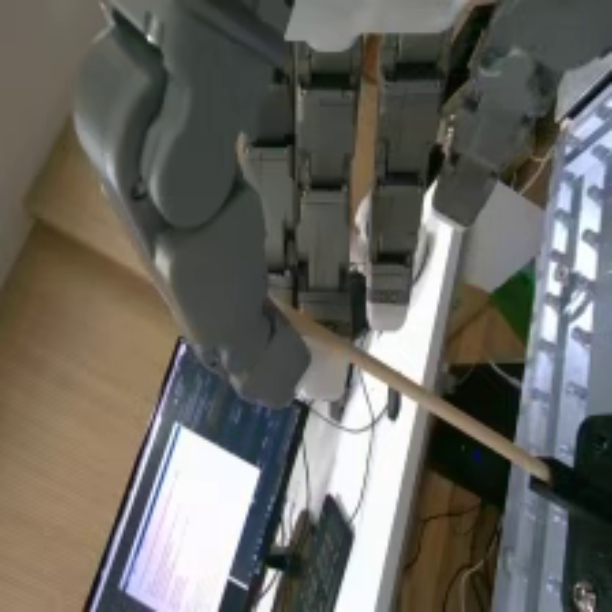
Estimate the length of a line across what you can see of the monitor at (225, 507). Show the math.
Physical size: about 32.6 cm
Edges: (131, 475), (276, 525)
Size in pixels = sqrt((276 - 131)^2 + (525 - 475)^2) = 153 px
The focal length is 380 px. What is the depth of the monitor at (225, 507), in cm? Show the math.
Depth = focal length * physical size / size in pixels = 380 * 32.6 / 153 = 81.0 cm
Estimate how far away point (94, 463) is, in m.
2.303
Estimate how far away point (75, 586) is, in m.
2.173
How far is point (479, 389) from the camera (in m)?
0.836
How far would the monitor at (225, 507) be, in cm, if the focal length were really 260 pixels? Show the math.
Depth = focal length * physical size / size in pixels = 260 * 32.6 / 153 = 55.4 cm
